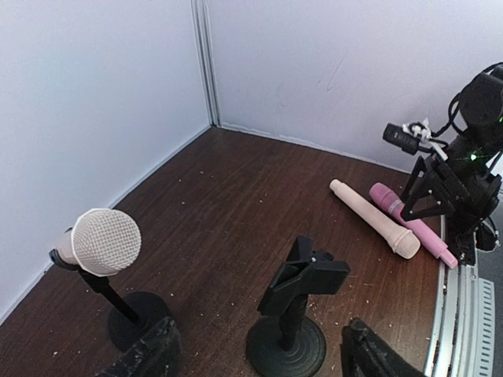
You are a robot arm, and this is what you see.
After rotating this photo by 360 degrees, is the mounted microphone seen at (100, 247) to the left or right of the cream microphone seen at (404, 243)?
left
If the mounted microphone seen at (100, 247) were spun around to face directly away from the cream microphone seen at (404, 243), which side of the picture would it be facing, left or right?
left
